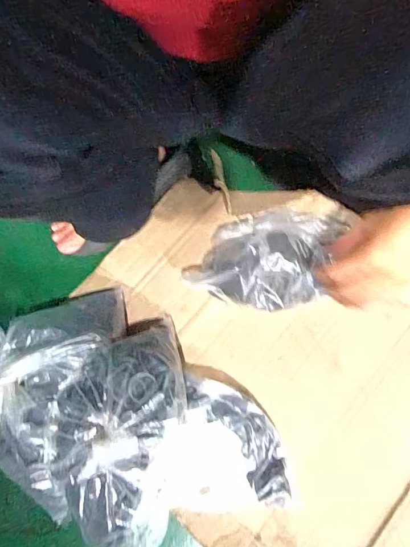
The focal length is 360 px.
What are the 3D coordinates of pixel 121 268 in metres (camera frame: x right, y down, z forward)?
(-0.122, -0.007, 0.526)

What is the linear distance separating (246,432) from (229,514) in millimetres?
92

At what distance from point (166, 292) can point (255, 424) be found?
0.211 meters

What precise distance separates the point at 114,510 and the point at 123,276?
28.6 centimetres

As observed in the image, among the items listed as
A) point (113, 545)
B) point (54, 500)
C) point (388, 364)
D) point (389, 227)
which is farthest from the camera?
point (388, 364)

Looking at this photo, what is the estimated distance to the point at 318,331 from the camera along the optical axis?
1.553ft

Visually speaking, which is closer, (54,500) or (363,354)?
(54,500)

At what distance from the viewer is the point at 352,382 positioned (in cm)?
45.4

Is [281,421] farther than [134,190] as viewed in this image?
No

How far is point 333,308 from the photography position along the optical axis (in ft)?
1.570

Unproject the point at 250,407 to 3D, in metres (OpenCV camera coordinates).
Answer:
(0.054, 0.160, 0.430)

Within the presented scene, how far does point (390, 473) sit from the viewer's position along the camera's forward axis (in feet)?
1.372

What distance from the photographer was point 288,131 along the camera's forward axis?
0.393 m

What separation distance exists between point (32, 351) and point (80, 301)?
0.277 ft

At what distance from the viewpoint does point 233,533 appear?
40.3 centimetres

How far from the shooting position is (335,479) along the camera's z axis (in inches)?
16.49

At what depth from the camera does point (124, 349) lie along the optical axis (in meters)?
0.421

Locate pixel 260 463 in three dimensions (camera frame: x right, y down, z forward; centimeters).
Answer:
(6.5, 22.1, 41.8)

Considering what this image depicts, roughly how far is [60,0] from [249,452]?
54.3 centimetres

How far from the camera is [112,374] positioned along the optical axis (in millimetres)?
398

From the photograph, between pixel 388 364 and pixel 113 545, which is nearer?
pixel 113 545

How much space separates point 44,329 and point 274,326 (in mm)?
289

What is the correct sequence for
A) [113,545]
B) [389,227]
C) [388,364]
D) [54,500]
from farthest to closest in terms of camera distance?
[388,364] > [54,500] > [113,545] > [389,227]
